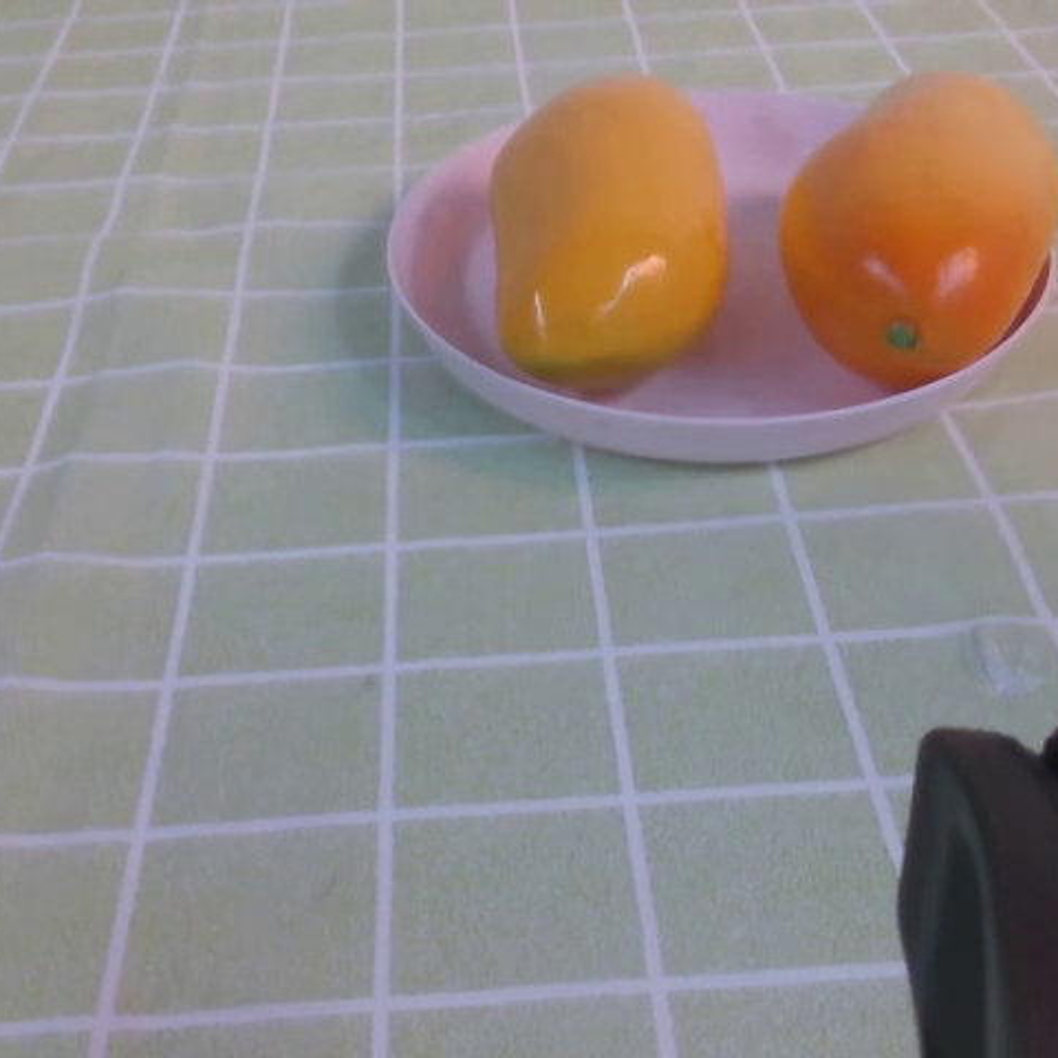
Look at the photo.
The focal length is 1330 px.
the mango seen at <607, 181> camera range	341 mm.
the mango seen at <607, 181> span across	60 mm.
